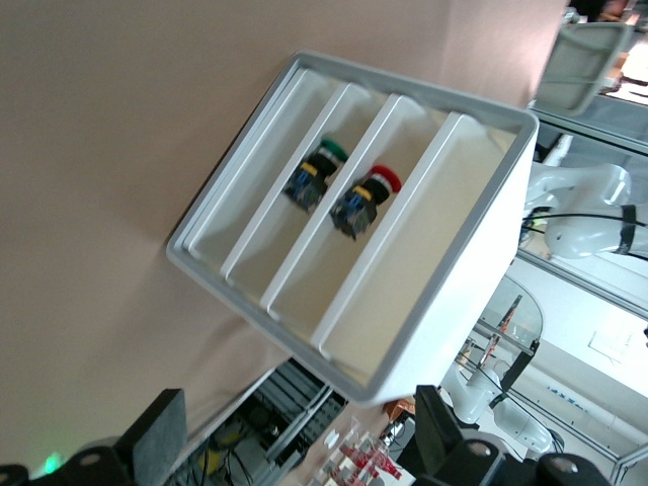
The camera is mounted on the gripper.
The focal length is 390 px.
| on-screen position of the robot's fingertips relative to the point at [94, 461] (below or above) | above |
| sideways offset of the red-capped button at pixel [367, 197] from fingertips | right: 49 mm |
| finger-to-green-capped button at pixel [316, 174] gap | 281 mm |
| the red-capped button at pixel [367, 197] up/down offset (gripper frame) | up: 91 mm |
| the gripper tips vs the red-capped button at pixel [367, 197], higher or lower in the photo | lower |
